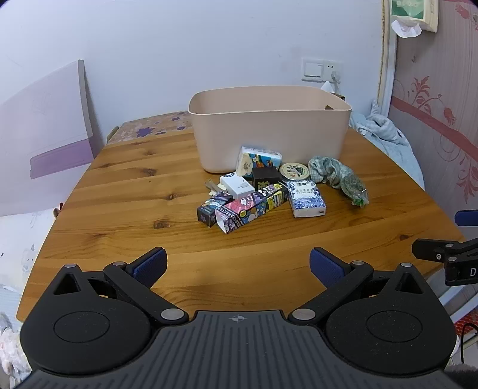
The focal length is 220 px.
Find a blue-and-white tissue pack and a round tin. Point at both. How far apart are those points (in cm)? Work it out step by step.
Blue-and-white tissue pack: at (306, 197), depth ≈ 30.9 cm
Round tin: at (294, 171), depth ≈ 36.6 cm
Difference across the image ≈ 4.4 cm
Depth difference = 36.6 − 30.9 = 5.7 cm
Total distance = √(difference across the image² + depth difference²) = √(4.4² + 5.7²) = 7.2 cm
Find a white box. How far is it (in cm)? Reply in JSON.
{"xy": [237, 187], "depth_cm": 34.8}
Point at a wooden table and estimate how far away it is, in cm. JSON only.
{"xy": [134, 185], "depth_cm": 39.8}
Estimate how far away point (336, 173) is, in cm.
32.0
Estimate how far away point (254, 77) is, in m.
0.715
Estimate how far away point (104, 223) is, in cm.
31.9
